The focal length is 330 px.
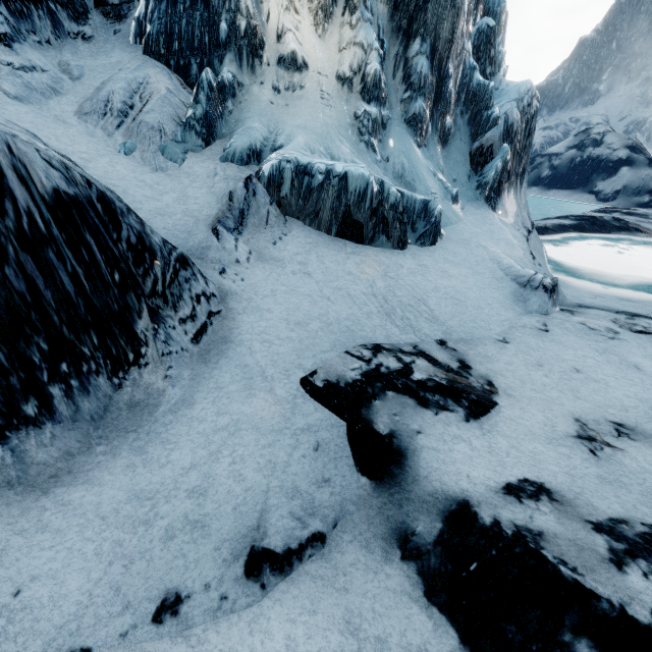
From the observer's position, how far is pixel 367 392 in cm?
416

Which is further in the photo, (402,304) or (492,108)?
(492,108)

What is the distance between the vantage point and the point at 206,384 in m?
3.84

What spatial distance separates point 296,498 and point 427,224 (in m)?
6.94

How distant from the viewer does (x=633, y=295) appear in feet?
32.5

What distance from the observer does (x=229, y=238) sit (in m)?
5.45

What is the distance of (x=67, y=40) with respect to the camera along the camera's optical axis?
7.93 meters

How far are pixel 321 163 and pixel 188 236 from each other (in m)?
2.95

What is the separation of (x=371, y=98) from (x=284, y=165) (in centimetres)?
461

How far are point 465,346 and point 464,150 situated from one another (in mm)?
9035

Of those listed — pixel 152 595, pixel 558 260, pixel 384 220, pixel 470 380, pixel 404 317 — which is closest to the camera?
pixel 152 595

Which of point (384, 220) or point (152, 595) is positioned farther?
point (384, 220)

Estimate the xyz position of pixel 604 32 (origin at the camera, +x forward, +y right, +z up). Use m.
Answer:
(64.44, 55.07, 58.09)

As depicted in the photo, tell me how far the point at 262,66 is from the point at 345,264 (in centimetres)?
618

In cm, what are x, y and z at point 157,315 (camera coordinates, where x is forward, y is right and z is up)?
(391, -202, 13)

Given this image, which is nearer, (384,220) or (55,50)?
(384,220)

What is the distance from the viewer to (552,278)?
26.4 feet

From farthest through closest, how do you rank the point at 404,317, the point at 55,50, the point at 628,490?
1. the point at 55,50
2. the point at 404,317
3. the point at 628,490

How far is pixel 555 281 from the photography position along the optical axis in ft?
26.3

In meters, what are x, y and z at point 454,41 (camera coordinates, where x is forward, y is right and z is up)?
(10.11, 4.00, 8.83)

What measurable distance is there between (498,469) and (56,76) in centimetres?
1107

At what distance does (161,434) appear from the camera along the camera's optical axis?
3436mm

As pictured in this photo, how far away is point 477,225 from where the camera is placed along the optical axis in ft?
33.6
